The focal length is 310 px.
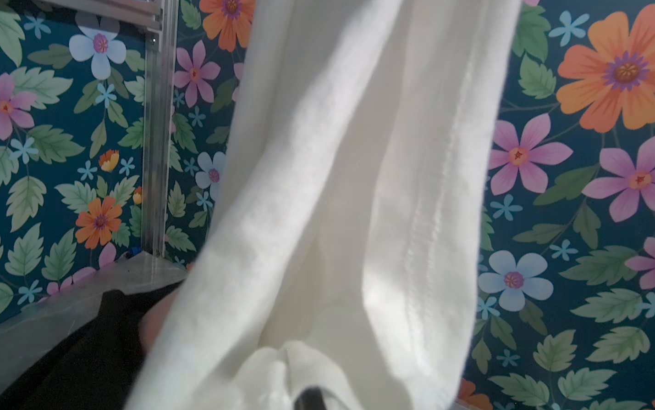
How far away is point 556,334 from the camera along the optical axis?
479 mm

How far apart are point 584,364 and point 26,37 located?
0.826 meters

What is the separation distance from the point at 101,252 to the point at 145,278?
99 mm

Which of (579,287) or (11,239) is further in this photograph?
(579,287)

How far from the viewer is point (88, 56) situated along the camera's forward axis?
0.396 metres

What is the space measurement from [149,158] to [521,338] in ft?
2.224

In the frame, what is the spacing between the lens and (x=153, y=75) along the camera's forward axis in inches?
19.45

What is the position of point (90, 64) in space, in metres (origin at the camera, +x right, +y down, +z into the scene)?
(-0.340, -0.188, 0.401)

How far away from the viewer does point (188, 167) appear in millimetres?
563

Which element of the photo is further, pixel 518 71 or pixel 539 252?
pixel 539 252

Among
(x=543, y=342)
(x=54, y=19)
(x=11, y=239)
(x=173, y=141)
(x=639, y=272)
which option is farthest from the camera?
(x=173, y=141)

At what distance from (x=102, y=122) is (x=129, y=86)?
0.073 m

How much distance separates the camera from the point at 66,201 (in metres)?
0.427

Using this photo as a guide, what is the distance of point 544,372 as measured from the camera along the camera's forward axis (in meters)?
0.499

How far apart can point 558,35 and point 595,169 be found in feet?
0.507

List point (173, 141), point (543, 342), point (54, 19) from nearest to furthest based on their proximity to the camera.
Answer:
point (54, 19), point (543, 342), point (173, 141)

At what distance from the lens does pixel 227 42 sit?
47.5 cm

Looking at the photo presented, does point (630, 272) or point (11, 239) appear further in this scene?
point (630, 272)

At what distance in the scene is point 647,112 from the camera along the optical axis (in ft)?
1.238

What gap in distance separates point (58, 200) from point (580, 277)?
29.00 inches

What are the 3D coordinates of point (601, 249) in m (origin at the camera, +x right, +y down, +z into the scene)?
(0.342, 0.052, 0.432)

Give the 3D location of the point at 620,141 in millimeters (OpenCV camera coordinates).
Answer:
(332, -69, 392)

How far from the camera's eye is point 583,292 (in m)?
0.453
